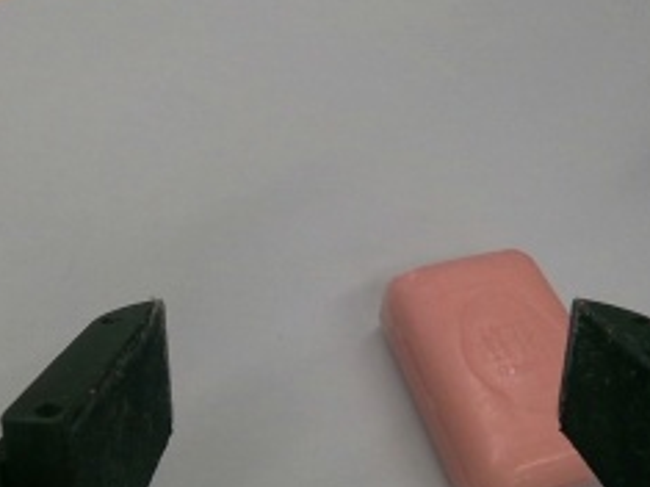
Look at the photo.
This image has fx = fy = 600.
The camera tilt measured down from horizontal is 49°.
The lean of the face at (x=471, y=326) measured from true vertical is 88°.
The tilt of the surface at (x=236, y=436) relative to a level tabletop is 0°.
